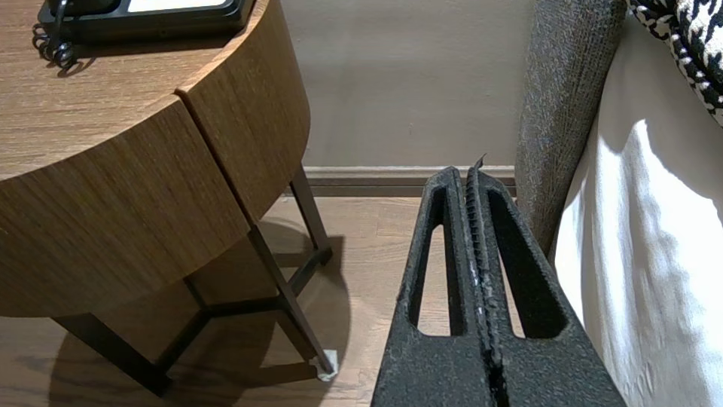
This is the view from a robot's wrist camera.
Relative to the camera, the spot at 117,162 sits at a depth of 13.3 inches.
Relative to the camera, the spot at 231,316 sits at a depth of 35.8 inches.
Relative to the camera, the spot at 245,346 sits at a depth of 34.1 inches.
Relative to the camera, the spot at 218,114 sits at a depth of 14.6 inches.
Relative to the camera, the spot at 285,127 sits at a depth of 17.6 inches.
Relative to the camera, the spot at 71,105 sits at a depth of 14.1 inches.
